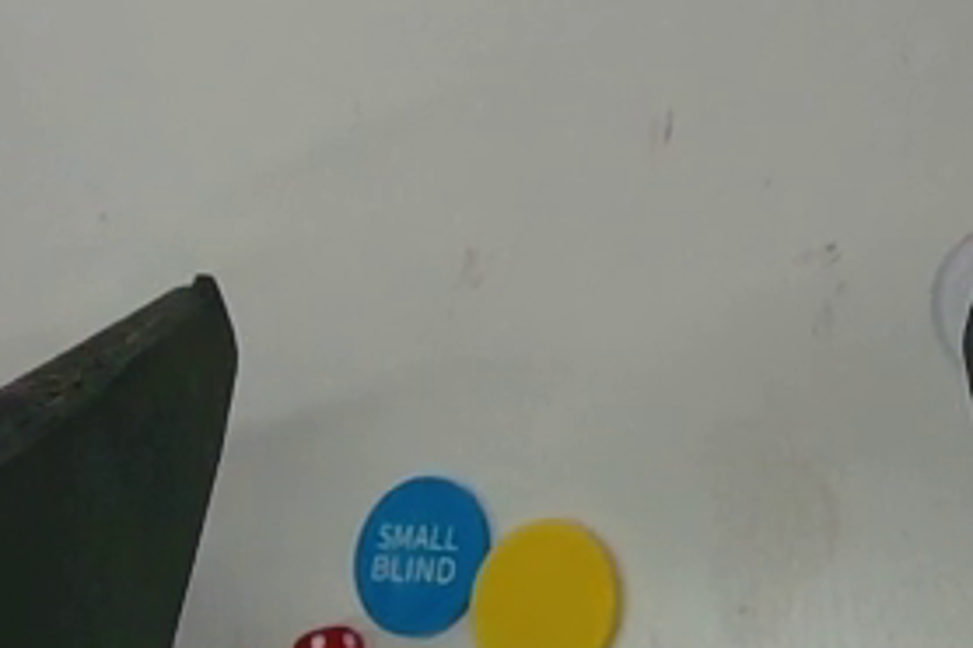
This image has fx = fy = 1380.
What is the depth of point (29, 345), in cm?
57.4
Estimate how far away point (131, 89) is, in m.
0.613
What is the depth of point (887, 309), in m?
0.403
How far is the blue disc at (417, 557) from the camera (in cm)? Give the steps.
True size: about 4.7 cm
Endpoints: (393, 628), (444, 483)
Size in pixels = sqrt((444 - 393)^2 + (628 - 483)^2) = 154 px
Distance from the camera = focal length * true size / size in pixels = 1380 * 4.7 / 154 = 42.1 cm
